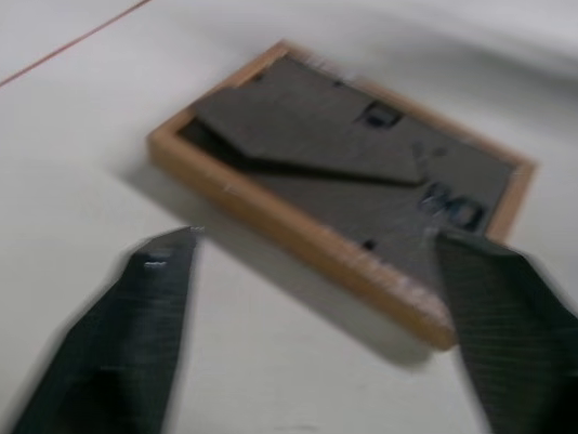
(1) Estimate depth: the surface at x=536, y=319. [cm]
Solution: It's roughly 6.6 centimeters from the lens.
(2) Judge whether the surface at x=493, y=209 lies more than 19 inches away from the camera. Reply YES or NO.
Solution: NO
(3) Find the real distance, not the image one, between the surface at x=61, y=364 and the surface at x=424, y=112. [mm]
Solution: It's about 224 millimeters.
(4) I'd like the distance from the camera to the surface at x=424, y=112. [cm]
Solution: 23.9 centimeters, roughly.
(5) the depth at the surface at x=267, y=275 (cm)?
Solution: It's 19.8 centimeters away.
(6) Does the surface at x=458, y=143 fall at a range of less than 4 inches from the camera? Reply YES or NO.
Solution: NO
